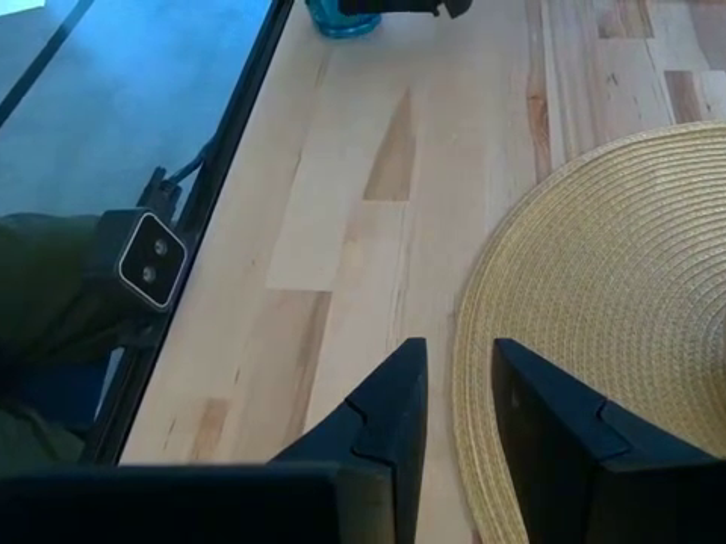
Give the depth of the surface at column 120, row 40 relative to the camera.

About 197.7 cm

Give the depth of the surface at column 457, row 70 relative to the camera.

About 38.6 cm

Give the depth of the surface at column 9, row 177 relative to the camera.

About 163.3 cm

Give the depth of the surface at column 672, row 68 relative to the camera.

About 34.7 cm

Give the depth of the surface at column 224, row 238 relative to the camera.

About 33.6 cm

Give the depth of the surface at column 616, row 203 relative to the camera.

About 29.2 cm

